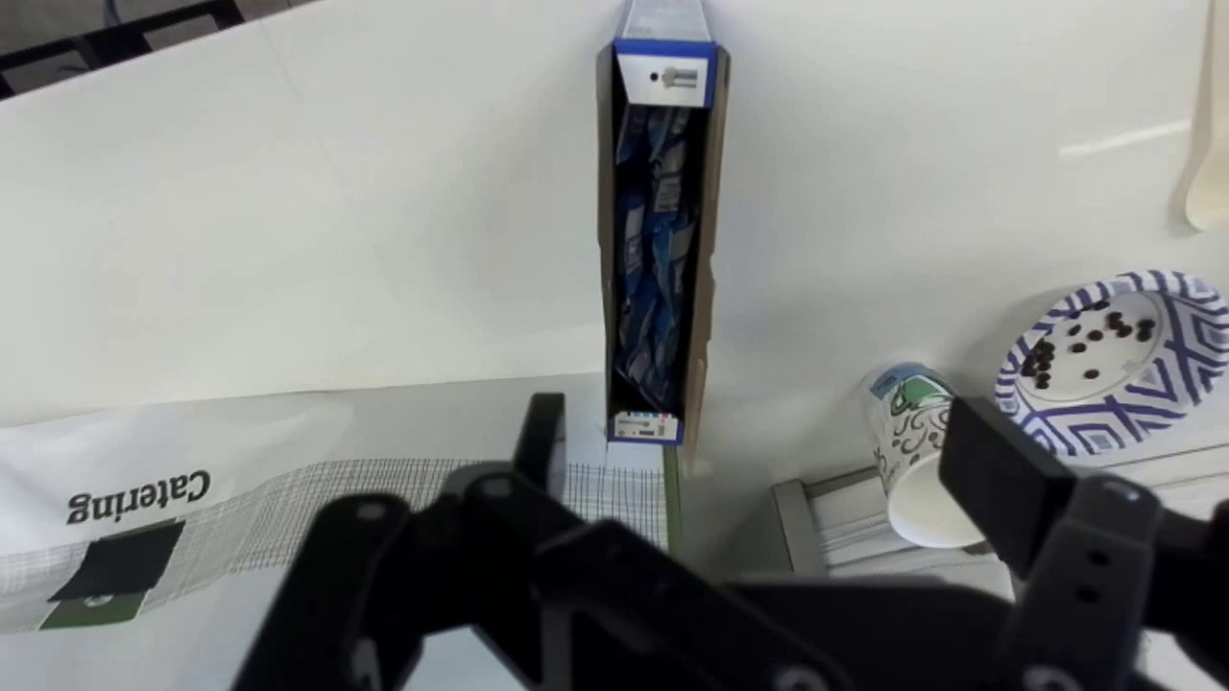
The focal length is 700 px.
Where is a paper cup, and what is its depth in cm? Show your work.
Location: (908, 414)
Opposite edges: (900, 365), (939, 548)
Span in the image = sqrt((939 - 900)^2 + (548 - 365)^2) = 187 px
Physical span: about 12.7 cm
Depth = focal length * physical span / span in the image = 700 * 12.7 / 187 = 47.5 cm
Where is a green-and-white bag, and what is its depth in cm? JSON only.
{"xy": [260, 490], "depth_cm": 46.5}
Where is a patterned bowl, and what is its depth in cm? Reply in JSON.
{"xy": [1124, 414], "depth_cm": 51.1}
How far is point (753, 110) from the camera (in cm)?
41.2
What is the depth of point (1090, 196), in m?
0.440
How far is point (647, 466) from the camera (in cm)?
46.3
